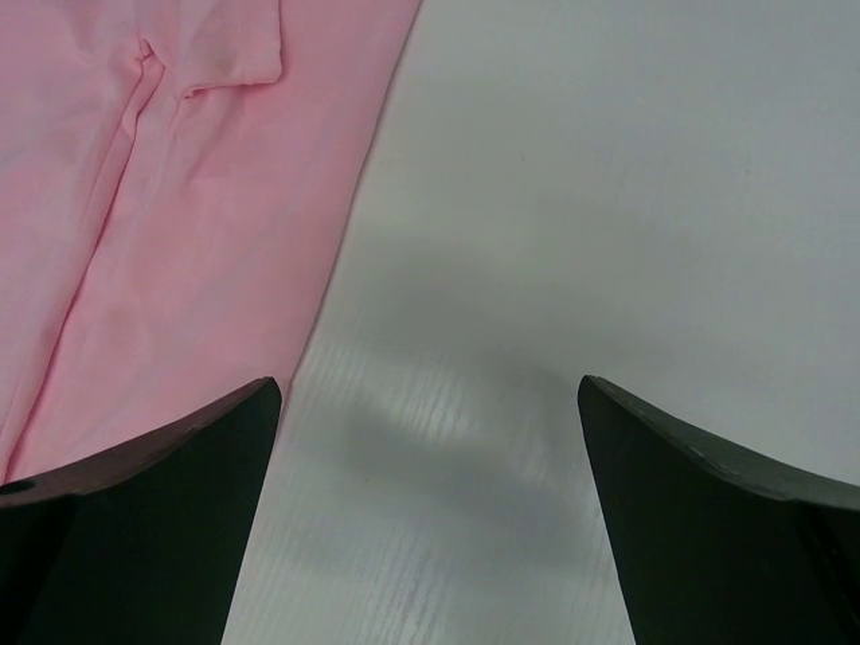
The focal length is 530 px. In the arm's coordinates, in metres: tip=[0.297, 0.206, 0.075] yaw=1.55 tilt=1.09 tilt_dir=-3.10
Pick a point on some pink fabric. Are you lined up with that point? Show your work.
Pink fabric: pixel (186, 137)
Going straight down, the gripper lands at: (448, 406)
Gap right in the picture ≈ -0.119 m
Gap up in the picture ≈ 0.122 m
Picture right, in the arm's axes = (cos(yaw), sin(yaw)) = (cos(1.55), sin(1.55)) = (0.021, 1.000)
Picture up, in the arm's axes = (-sin(yaw), cos(yaw)) = (-1.000, 0.021)
Move = gap right × picture right + gap up × picture up = -0.119 × (0.021, 1.000) + 0.122 × (-1.000, 0.021) = (-0.124, -0.116) m
Target = tip + move = (0.297, 0.206) + (-0.124, -0.116) = (0.173, 0.090) m
Length of the move = √((-0.124)² + (-0.116)²) = 0.170 m
Lined up (within 0.02 m)? 0.170 ≥ 0.02, so no
